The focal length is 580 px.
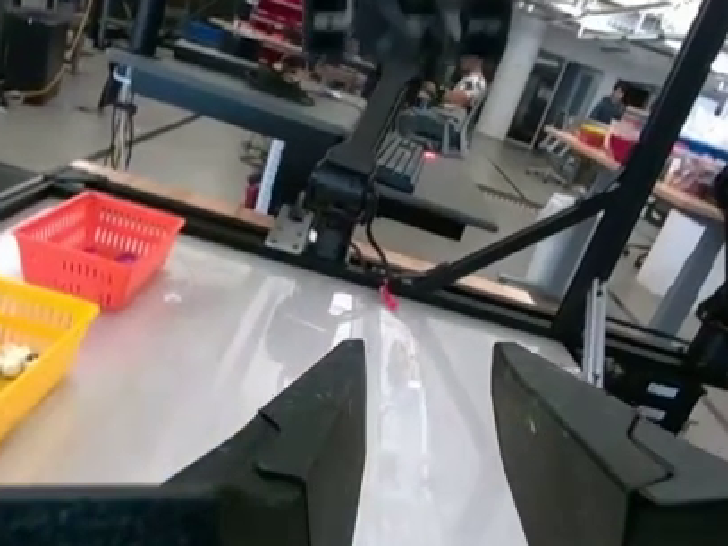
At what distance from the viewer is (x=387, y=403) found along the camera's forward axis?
0.549 meters

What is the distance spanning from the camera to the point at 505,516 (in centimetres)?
45.4

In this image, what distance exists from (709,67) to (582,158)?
2.578 meters

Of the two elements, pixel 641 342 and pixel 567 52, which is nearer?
pixel 641 342

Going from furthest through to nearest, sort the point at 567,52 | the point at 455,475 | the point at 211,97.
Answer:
the point at 567,52, the point at 211,97, the point at 455,475

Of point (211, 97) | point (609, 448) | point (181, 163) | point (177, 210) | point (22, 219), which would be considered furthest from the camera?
point (181, 163)

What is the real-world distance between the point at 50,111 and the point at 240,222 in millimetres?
3800

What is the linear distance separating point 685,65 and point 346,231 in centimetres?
47.6

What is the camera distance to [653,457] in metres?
0.064

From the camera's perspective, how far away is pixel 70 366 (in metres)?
0.452

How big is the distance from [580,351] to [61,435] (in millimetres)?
654

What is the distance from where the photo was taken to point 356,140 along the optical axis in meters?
0.758

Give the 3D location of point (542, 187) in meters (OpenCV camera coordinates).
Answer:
(1.193, -0.572, 3.819)

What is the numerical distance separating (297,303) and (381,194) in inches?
18.82

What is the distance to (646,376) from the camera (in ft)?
2.797

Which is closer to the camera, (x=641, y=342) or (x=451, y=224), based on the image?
(x=641, y=342)

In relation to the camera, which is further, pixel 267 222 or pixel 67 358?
pixel 267 222

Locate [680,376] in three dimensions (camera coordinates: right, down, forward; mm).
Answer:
(475, 155, 854)

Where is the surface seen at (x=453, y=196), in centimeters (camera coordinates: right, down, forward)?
(19.4, -16.7, 124.8)

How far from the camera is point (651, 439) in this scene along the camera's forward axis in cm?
6.7

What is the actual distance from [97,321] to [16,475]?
19.2cm

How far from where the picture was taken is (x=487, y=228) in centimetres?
111.7

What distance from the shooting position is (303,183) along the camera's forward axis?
3.437 ft
